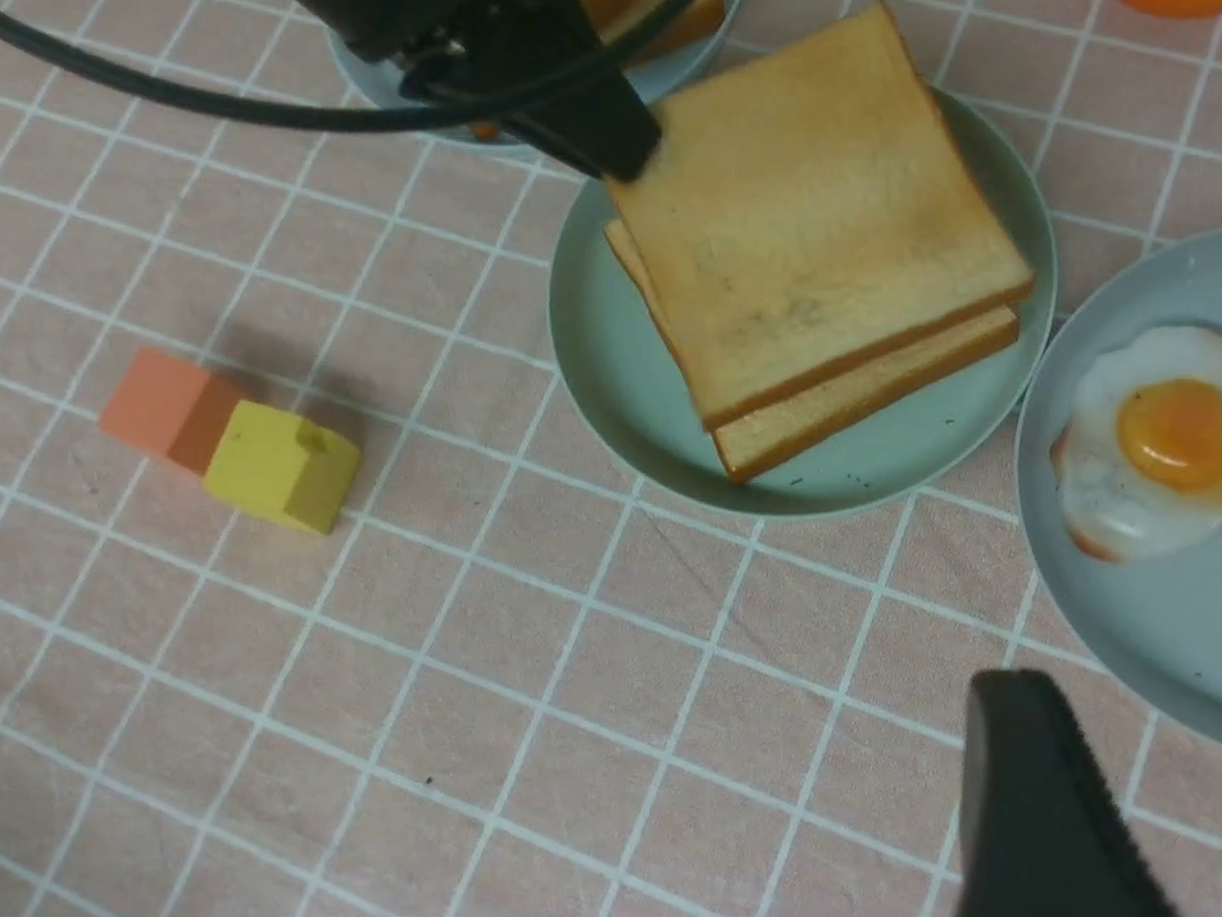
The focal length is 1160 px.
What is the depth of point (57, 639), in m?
0.446
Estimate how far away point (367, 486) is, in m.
0.446
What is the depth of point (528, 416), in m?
0.446
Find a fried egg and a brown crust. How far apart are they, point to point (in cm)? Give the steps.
Fried egg: pixel (1172, 434), depth ~ 39.3 cm
Brown crust: pixel (995, 341), depth ~ 41.3 cm
Gap across the image ~ 6.4 cm
Depth gap = 41.3 - 39.3 = 2.0 cm
Distance = sqrt(gap across the image**2 + depth gap**2) = sqrt(6.4**2 + 2.0**2) = 6.7 cm
